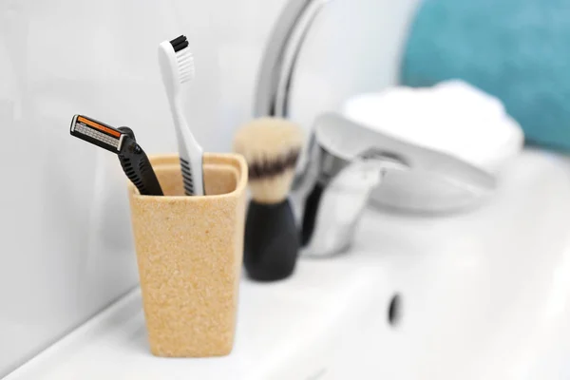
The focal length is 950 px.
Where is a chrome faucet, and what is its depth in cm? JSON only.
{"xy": [359, 176], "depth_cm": 67.9}
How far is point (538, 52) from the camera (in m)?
0.87
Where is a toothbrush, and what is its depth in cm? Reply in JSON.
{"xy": [174, 83], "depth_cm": 52.5}
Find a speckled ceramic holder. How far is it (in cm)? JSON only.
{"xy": [190, 256], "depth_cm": 55.5}
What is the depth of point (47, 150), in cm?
55.1
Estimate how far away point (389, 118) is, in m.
0.82
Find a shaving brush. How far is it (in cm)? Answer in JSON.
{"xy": [270, 196], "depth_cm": 62.9}
